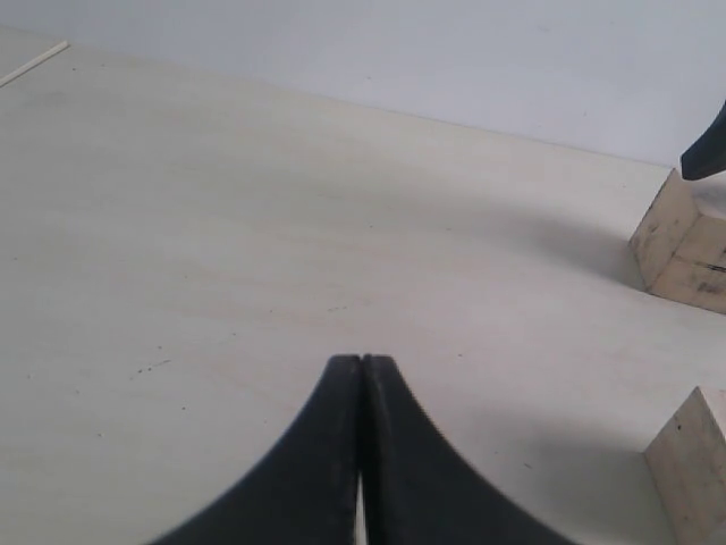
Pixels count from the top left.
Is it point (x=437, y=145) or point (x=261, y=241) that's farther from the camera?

Point (x=437, y=145) lies farther out.

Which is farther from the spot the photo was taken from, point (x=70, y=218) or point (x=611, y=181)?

Point (x=611, y=181) is the more distant one.

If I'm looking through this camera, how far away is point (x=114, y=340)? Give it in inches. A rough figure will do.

Point (x=114, y=340) sits about 13 inches away.

